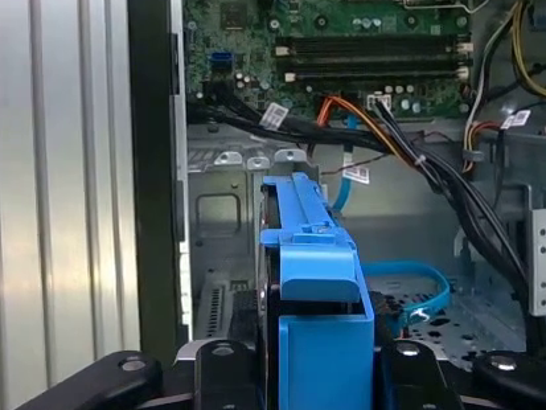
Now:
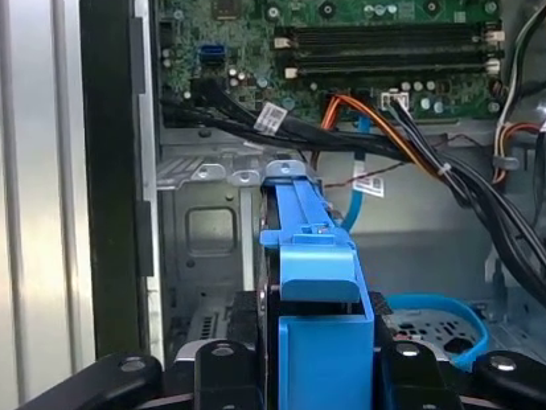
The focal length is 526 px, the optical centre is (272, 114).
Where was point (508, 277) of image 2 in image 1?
[473, 252]
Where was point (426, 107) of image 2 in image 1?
[406, 108]
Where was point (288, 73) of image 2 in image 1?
[288, 77]
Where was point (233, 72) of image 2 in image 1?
[239, 75]
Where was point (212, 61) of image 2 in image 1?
[221, 66]
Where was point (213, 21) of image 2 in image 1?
[222, 31]
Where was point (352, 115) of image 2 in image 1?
[342, 114]
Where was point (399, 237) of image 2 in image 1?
[382, 221]
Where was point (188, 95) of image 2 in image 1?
[200, 96]
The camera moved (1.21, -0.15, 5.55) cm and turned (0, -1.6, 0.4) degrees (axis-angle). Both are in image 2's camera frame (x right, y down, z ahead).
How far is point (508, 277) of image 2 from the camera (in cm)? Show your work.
In image 1: (473, 252)
Lens distortion: small
With the camera's turn undone = (473, 252) rotated by (0, 1.6, -0.4) degrees = (491, 252)
Parallax in y = 252 - 277 = -25 px
Pixels from centre = 252 - 114 = 138 px
Depth = (focal length × move down - pixels from centre × move ahead) / parallax = (526 × (-0.15) - 138 × 5.55) / (-25) = (-78.9 - 765.9) / (-25) = -844.8 / (-25) = 33.8 cm
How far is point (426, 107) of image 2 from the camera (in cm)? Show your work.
In image 1: (406, 108)
Lens distortion: small
With the camera's turn undone = (406, 108) rotated by (0, 1.6, -0.4) degrees = (422, 107)
Parallax in x = 422 - 426 = -4 px, too small to triangulate
Estimated depth ≈ 36.9 cm
